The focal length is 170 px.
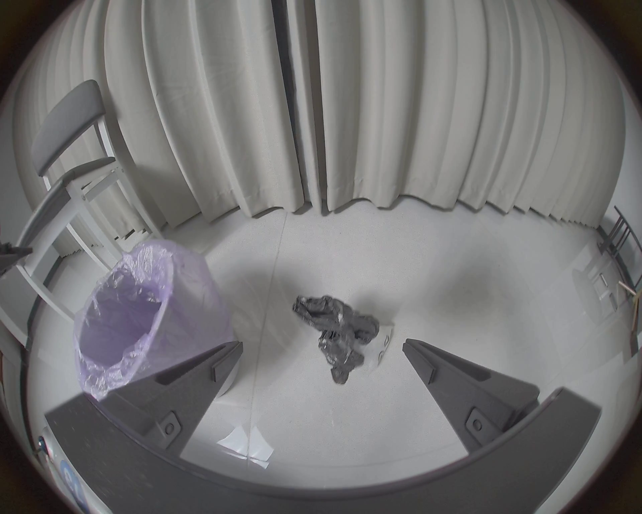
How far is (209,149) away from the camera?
496mm

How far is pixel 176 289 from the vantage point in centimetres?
15.6

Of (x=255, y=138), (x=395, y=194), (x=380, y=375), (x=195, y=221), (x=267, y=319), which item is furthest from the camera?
(x=195, y=221)

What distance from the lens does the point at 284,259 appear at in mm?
494

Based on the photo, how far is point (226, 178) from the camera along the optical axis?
603 millimetres

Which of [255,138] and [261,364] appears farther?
[255,138]

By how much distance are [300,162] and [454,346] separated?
0.65 meters

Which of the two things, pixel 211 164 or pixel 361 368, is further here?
pixel 211 164

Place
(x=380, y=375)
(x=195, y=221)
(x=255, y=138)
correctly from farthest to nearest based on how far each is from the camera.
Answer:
(x=195, y=221)
(x=255, y=138)
(x=380, y=375)

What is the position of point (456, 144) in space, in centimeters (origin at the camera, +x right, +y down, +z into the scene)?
(44.1, -36.7, 40.8)

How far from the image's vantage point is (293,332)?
350 mm

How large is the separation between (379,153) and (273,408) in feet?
2.32

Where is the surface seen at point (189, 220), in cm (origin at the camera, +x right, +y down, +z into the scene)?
(-64.3, -18.0, 71.0)

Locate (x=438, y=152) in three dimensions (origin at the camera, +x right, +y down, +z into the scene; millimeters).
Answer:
(396, -350, 455)

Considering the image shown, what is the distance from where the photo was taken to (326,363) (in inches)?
11.84

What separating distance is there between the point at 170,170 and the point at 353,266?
80.5cm

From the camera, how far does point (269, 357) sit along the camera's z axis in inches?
12.42

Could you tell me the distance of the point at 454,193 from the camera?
0.52m

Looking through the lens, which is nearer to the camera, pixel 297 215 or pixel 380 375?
pixel 380 375

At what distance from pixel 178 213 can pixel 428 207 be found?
3.569 ft

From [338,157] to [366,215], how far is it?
230 mm

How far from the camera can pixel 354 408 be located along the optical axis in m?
0.24

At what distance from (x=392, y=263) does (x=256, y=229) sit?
471 mm
